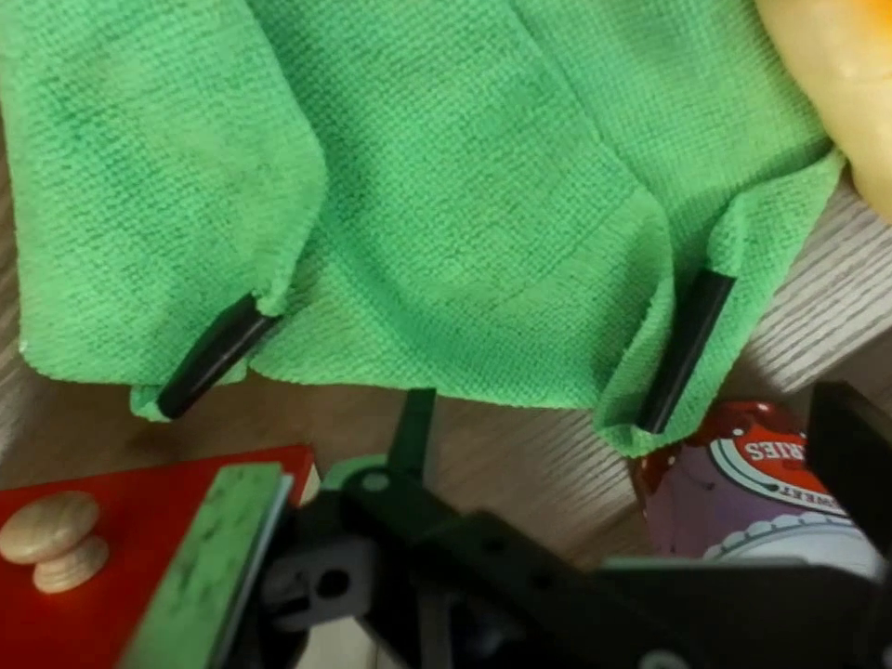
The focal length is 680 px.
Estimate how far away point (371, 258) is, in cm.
18.1
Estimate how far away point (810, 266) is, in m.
0.20
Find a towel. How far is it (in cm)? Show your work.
Position in the image: (459, 173)
Opposite edges: (16, 227), (810, 227)
Size in the image = 810 − 16 = 794 px
Actual size ≈ 20.5 cm
Distance = focal length × actual size / size in the image = 680 × 20.5 / 794 = 17.6 cm
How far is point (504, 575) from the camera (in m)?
0.09
